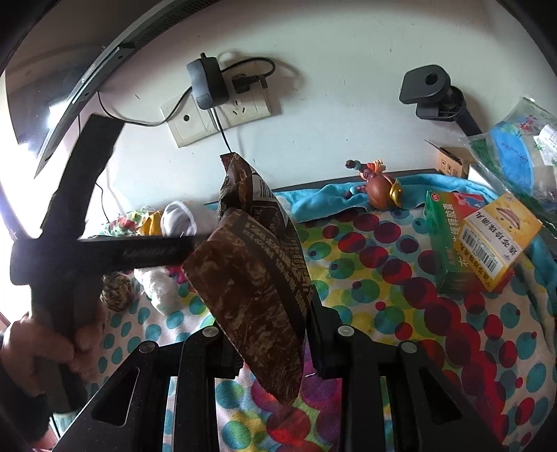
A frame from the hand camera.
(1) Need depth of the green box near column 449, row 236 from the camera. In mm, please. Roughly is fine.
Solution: about 137mm
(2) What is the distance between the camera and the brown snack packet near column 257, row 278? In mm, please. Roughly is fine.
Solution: about 73mm
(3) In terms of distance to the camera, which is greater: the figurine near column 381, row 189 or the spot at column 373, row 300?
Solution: the figurine near column 381, row 189
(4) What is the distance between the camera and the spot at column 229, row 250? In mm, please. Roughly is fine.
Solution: about 69mm
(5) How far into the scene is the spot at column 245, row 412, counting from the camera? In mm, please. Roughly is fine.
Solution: about 113mm
